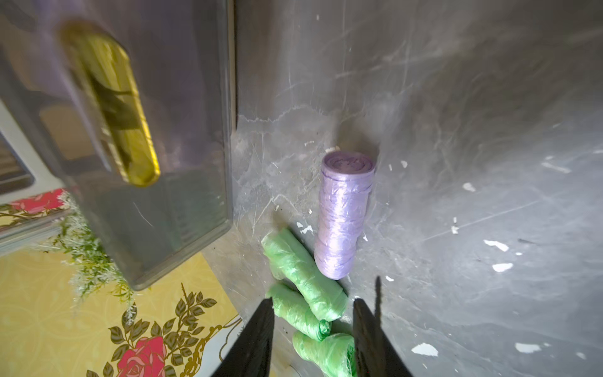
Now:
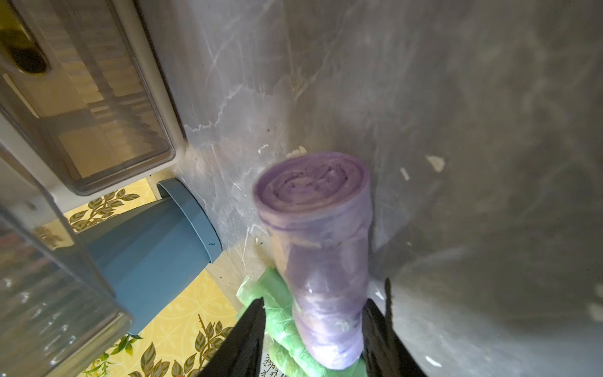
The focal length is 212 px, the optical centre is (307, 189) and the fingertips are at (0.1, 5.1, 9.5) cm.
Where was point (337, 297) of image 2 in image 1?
[350, 221]
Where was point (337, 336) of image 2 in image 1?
[342, 251]
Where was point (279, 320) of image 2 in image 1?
[291, 260]
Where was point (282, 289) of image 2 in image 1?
[294, 241]
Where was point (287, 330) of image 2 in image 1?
[297, 267]
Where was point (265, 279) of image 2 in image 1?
[282, 233]
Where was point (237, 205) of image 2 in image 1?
[268, 179]
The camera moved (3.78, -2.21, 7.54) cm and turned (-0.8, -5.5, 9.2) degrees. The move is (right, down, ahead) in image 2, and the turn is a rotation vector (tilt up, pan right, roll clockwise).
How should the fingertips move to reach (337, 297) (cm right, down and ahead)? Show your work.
Same point in image 1: (350, 221)
Lens distortion: small
With the camera's turn undone = (350, 221) rotated by (0.8, 5.5, -9.2) degrees = (376, 210)
Parallax in y = 210 − 297 = -87 px
Pixels from centre = 210 − 189 = 21 px
Depth = (focal length × move down − pixels from centre × move ahead) / parallax = (212 × (-2.21) − 21 × 7.54) / (-87) = (-468.52 − 158.34) / (-87) = -626.86 / (-87) = 7.2 cm
Right of the camera ≈ 1.0 cm
Down from the camera ≈ 3.4 cm
Offset = (right, down, depth) − fingertips = (1.0, 3.4, 7.2) − (0.1, 5.1, 9.5) = (0.9, -1.7, -2.3) cm
Between the fingers? no
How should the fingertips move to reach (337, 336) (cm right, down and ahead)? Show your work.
Same point in image 1: (342, 251)
Lens distortion: small
With the camera's turn undone = (342, 251) rotated by (0.8, 5.5, -9.2) degrees = (373, 241)
Parallax in y = 241 − 336 = -95 px
Pixels from centre = 241 − 189 = 52 px
Depth = (focal length × move down − pixels from centre × move ahead) / parallax = (212 × (-2.21) − 52 × 7.54) / (-95) = (-468.52 − 392.08) / (-95) = -860.6 / (-95) = 9.1 cm
Right of the camera ≈ 1.2 cm
Down from the camera ≈ 5.9 cm
Offset = (right, down, depth) − fingertips = (1.2, 5.9, 9.1) − (0.1, 5.1, 9.5) = (1.1, 0.8, -0.4) cm
Between the fingers? yes
